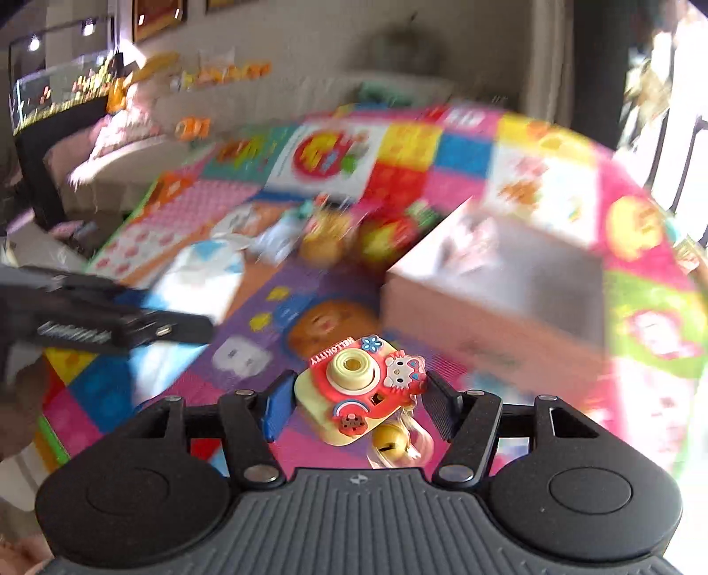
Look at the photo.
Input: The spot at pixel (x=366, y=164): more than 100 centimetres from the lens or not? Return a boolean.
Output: false
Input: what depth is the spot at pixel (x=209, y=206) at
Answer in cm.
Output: 55 centimetres
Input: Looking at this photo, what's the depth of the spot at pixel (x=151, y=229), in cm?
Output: 50 centimetres
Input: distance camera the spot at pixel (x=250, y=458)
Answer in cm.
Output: 6 centimetres
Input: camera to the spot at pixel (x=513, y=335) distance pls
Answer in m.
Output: 0.23 metres
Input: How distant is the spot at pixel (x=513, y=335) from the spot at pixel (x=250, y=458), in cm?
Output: 22 centimetres
